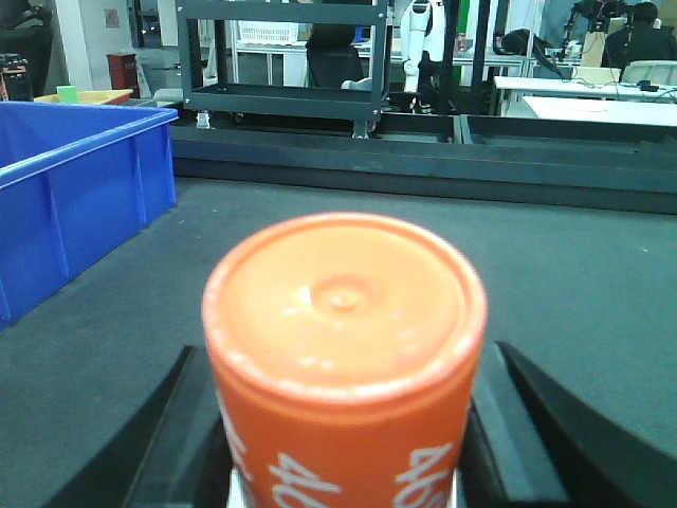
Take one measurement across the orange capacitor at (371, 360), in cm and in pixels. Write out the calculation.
Physical size ≈ 4.3 cm
Opposite edges: (208, 360), (479, 360)
Size in the image = 479 - 208 = 271 px
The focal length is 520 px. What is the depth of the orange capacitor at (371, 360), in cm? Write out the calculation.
Depth = focal length * physical size / size in the image = 520 * 4.3 / 271 = 8.3 cm
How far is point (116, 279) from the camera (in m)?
0.69
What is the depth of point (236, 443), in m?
0.09
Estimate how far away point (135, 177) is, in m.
0.81
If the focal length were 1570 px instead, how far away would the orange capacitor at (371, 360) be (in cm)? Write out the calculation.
Depth = focal length * physical size / size in the image = 1570 * 4.3 / 271 = 24.9 cm
